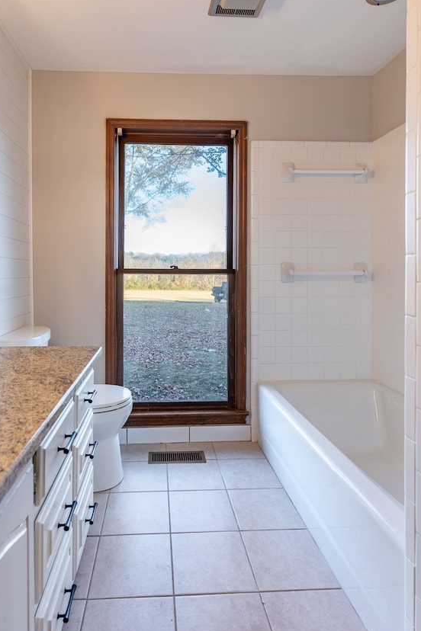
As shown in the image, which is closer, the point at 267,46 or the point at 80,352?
the point at 80,352

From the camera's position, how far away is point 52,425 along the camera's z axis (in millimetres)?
1113

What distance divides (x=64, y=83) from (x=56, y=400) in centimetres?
254

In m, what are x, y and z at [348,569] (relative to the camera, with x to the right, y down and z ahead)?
(0.50, 0.92, 1.68)

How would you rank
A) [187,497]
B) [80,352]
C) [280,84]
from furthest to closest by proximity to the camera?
[280,84]
[187,497]
[80,352]

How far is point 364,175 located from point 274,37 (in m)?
1.05

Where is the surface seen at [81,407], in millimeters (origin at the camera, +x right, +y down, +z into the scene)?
(-465, 332, 1677)

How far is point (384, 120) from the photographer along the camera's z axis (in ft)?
9.67

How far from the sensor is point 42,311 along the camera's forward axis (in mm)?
3038

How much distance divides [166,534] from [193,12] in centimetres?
256

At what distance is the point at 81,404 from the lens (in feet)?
5.49

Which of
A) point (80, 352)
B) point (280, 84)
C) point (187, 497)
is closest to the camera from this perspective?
point (80, 352)

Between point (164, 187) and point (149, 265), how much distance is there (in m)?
0.56

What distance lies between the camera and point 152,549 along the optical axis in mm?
1976

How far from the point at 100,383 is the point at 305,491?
1550 millimetres

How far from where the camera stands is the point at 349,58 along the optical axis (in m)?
2.83

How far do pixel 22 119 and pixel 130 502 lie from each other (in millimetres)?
2343

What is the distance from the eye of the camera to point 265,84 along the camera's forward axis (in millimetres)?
3039

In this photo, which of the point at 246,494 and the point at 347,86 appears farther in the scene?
the point at 347,86

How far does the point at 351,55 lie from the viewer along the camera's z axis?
2785 millimetres

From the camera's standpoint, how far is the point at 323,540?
1.92 metres

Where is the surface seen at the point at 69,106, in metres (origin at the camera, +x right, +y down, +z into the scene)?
(-0.93, -1.37, 2.96)

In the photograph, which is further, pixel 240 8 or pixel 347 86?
pixel 347 86
